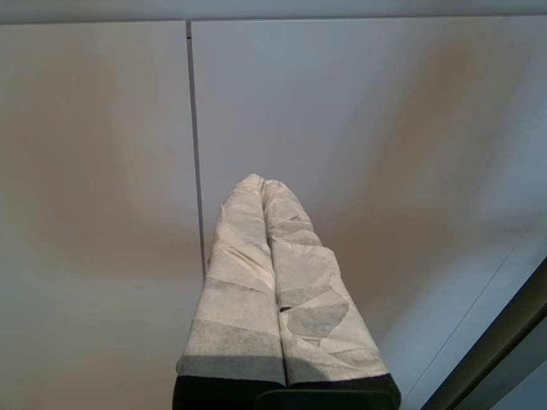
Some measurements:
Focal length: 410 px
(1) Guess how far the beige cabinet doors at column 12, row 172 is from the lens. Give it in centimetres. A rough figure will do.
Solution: 41 centimetres
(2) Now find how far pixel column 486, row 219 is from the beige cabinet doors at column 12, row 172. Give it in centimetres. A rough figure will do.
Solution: 59 centimetres
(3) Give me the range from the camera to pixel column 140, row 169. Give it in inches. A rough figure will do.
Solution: 17 inches
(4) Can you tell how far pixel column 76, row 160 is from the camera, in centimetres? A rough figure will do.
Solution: 41 centimetres
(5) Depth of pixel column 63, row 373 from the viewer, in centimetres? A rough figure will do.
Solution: 71 centimetres
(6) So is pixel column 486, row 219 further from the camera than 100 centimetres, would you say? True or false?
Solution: false
